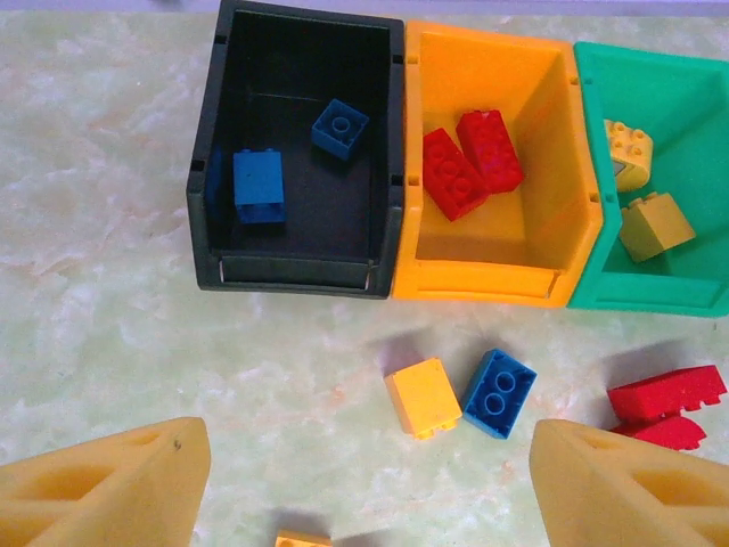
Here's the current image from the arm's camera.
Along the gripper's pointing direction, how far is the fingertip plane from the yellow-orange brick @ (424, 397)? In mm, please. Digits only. 131
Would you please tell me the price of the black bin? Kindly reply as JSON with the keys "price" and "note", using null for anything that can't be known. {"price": null, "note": "The photo can't show the price of the black bin."}
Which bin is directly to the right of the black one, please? The orange bin
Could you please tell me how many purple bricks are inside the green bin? The bricks inside the green bin are yellow, not purple.
